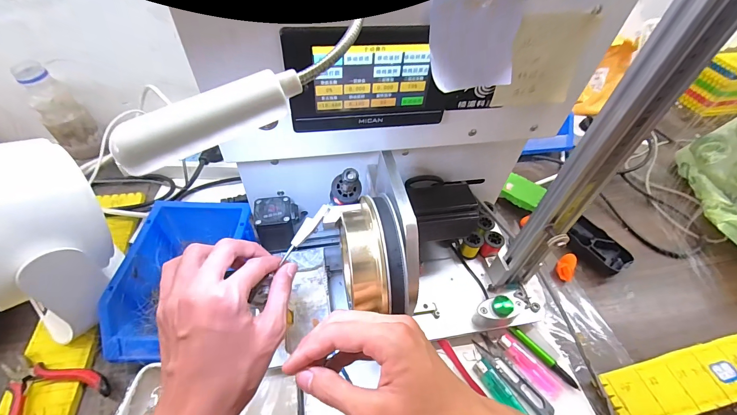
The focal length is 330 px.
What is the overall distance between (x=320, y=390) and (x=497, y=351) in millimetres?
267

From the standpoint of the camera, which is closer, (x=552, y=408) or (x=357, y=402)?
(x=357, y=402)

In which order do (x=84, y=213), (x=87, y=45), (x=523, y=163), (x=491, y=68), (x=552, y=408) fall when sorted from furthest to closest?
(x=523, y=163)
(x=87, y=45)
(x=552, y=408)
(x=84, y=213)
(x=491, y=68)

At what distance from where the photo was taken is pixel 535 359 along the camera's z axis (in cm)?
38.5

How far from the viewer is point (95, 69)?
52.1 centimetres

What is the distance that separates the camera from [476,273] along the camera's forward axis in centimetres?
44.0

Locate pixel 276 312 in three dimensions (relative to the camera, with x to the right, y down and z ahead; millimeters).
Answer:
(-71, 81, 252)

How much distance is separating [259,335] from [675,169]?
778mm

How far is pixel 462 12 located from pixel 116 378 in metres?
0.482

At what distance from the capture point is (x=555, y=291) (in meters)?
0.455

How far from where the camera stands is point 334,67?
0.254 meters

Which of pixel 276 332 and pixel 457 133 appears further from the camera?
pixel 457 133

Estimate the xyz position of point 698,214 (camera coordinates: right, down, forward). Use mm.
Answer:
(536, 11, 531)

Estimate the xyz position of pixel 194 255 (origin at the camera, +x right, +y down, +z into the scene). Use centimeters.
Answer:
(-13.3, 3.7, 25.1)

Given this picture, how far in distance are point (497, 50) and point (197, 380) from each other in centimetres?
32.5

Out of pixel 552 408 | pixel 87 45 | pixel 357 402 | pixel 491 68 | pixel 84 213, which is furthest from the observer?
pixel 87 45

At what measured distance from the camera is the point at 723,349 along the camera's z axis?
39.7cm

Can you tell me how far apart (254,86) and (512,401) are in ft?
1.291

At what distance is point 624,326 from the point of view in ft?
1.392

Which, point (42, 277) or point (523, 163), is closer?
point (42, 277)

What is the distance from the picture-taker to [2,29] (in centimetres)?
45.3

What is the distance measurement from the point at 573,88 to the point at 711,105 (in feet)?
2.421

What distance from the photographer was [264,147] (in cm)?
31.1
